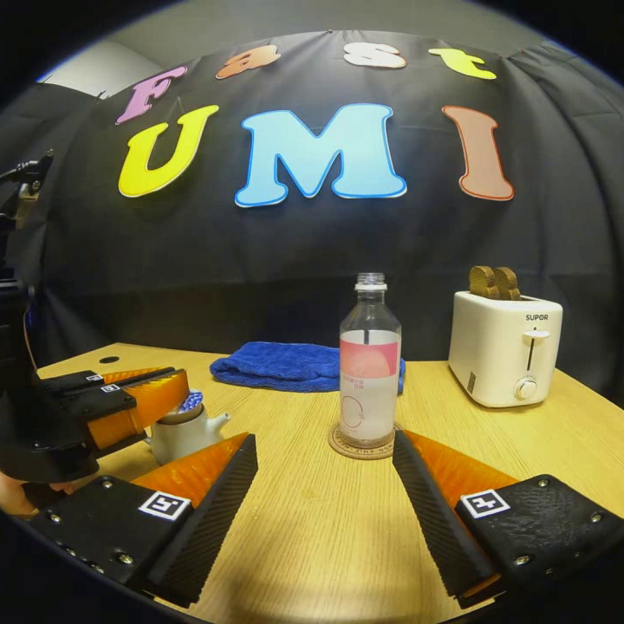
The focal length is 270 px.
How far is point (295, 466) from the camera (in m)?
0.220
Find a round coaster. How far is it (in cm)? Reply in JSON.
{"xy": [362, 453], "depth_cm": 23.4}
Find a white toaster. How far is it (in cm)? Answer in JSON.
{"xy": [505, 339], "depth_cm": 27.0}
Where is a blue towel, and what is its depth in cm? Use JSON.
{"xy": [266, 365], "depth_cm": 42.0}
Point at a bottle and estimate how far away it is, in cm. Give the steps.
Location: (370, 326)
Edges: (339, 360), (398, 360)
Apparent size = 398 − 339 = 59 px
Actual size ≈ 5.0 cm
Distance = focal length × actual size ÷ apparent size = 270 × 5.0 ÷ 59 = 22.9 cm
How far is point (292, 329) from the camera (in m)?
0.539
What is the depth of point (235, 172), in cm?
48.5
